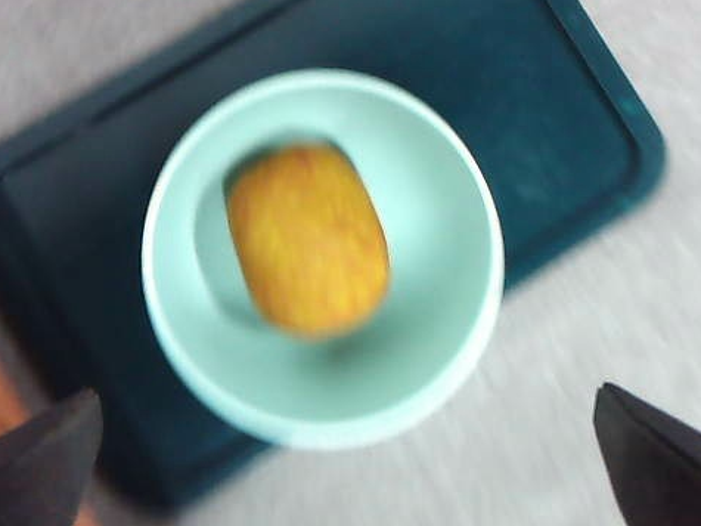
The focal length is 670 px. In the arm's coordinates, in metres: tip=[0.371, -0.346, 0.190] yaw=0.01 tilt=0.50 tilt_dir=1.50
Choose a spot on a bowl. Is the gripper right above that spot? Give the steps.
Bowl: pixel (357, 387)
Spot straight below the gripper: (339, 371)
Offset right in the image ≈ 0.007 m
Offset up in the image ≈ -0.006 m
Image right, in the arm's axes = (cos(yaw), sin(yaw)) = (cos(0.01), sin(0.01)) = (1.000, 0.010)
Image up, in the arm's axes = (-sin(yaw), cos(yaw)) = (-0.010, 1.000)
Move = offset right × image right + offset up × image up = 0.007 × (1.000, 0.010) + (-0.006) × (-0.010, 1.000) = (0.007, -0.006) m
Target = tip + move = (0.371, -0.346) + (0.007, -0.006) = (0.378, -0.352) m
Length of the move = √(0.007² + (-0.006)²) = 0.009 m
Lined up (within 0.02 m)? 0.009 < 0.02, so yes
